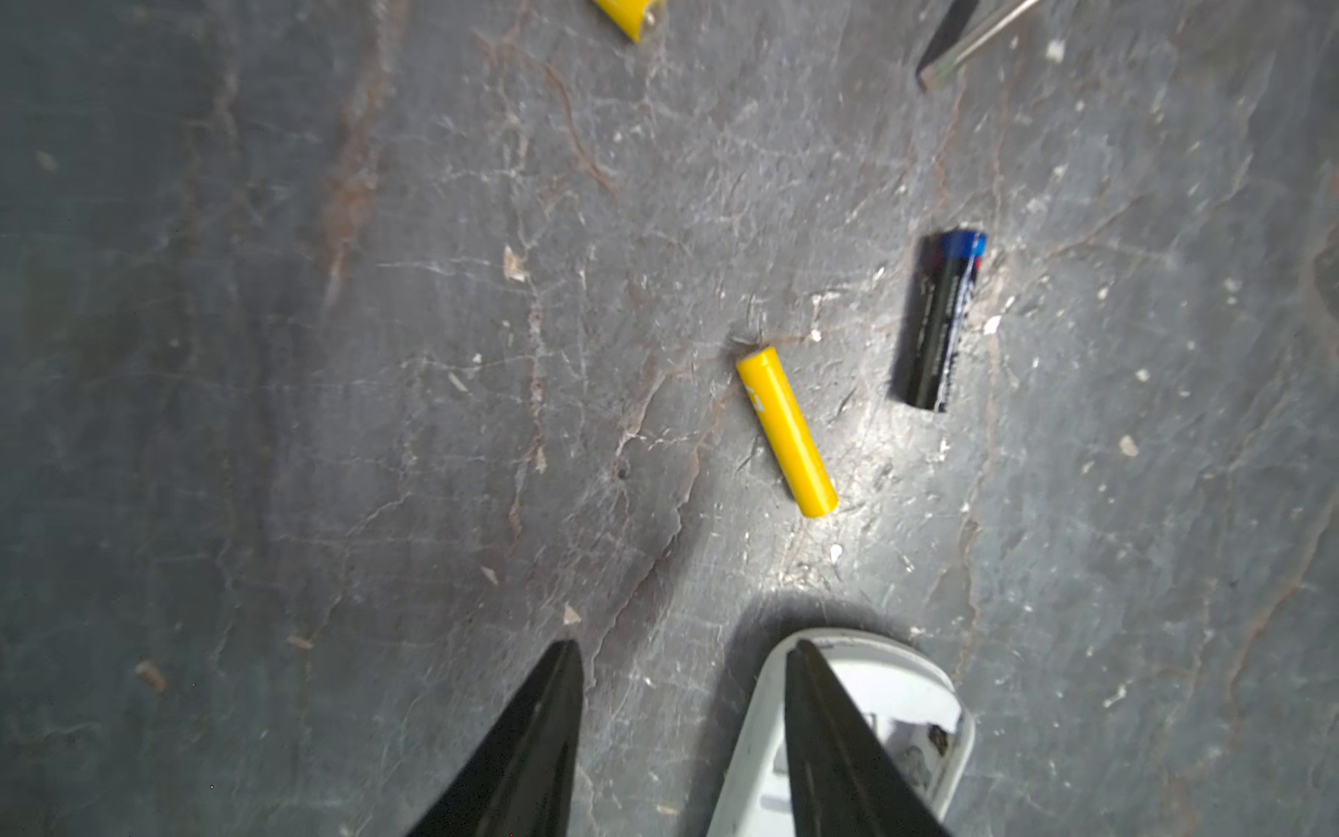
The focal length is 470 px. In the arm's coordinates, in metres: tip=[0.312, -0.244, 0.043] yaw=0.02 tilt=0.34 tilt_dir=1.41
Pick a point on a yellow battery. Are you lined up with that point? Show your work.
Yellow battery: at (787, 431)
Where the gripper would land: (665, 582)
Offset right in the image ≈ 0.031 m
Offset up in the image ≈ 0.041 m
Image right, in the arm's axes = (cos(yaw), sin(yaw)) = (cos(0.02), sin(0.02)) = (1.000, 0.020)
Image up, in the arm's axes = (-sin(yaw), cos(yaw)) = (-0.020, 1.000)
Move = offset right × image right + offset up × image up = 0.031 × (1.000, 0.020) + 0.041 × (-0.020, 1.000) = (0.030, 0.042) m
Goal = tip + move = (0.312, -0.244) + (0.030, 0.042) = (0.342, -0.202) m
Length of the move = √(0.030² + 0.042²) = 0.052 m
Lined up (within 0.02 m)? 0.052 ≥ 0.02, so no
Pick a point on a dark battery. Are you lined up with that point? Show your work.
Dark battery: at (942, 323)
Where the gripper would land: (665, 582)
Offset right in the image ≈ 0.069 m
Offset up in the image ≈ 0.067 m
Image right, in the arm's axes = (cos(yaw), sin(yaw)) = (cos(0.02), sin(0.02)) = (1.000, 0.020)
Image up, in the arm's axes = (-sin(yaw), cos(yaw)) = (-0.020, 1.000)
Move = offset right × image right + offset up × image up = 0.069 × (1.000, 0.020) + 0.067 × (-0.020, 1.000) = (0.068, 0.068) m
Goal = tip + move = (0.312, -0.244) + (0.068, 0.068) = (0.380, -0.176) m
Length of the move = √(0.068² + 0.068²) = 0.096 m
Lined up (within 0.02 m)? 0.096 ≥ 0.02, so no
